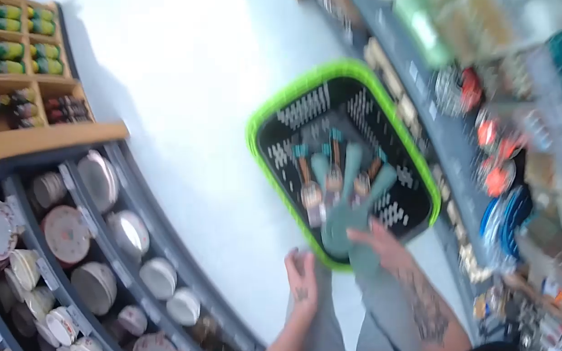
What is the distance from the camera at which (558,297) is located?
40.3 cm

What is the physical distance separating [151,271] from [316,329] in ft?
2.530

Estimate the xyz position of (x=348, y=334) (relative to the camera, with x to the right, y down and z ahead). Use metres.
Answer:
(0.269, 0.680, 1.033)

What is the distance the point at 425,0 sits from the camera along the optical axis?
22.20 inches

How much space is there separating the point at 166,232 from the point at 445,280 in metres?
1.318

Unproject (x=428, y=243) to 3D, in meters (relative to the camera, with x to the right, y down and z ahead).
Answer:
(0.637, 0.296, 1.076)

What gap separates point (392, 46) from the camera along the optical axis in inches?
25.65

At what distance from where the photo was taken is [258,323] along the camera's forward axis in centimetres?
124.6

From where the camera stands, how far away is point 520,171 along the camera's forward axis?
0.556 meters

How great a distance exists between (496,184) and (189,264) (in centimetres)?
121.8

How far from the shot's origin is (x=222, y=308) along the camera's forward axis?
1187mm

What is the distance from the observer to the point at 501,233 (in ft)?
2.147

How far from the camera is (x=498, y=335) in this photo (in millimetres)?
968

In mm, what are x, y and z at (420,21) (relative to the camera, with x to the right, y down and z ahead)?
(341, -408, 581)

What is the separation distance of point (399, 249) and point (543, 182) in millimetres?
470

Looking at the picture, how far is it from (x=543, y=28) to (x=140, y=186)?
137.5 centimetres

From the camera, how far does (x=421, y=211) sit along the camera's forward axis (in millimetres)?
702
